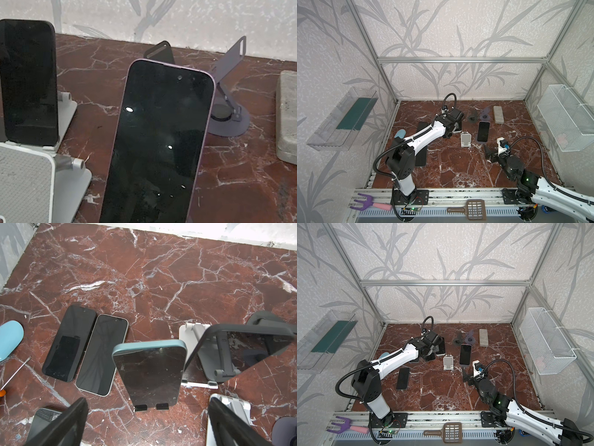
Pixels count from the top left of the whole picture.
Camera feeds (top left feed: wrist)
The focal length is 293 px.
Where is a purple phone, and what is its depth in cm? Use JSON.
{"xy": [156, 163], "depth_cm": 23.0}
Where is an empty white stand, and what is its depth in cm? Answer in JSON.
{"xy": [23, 199], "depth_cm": 26.0}
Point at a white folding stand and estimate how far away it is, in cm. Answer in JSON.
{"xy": [68, 114], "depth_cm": 43.2}
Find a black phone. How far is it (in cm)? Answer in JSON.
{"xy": [27, 82], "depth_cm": 35.6}
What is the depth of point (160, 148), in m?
0.229
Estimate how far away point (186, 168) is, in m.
0.223
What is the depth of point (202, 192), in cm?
33.1
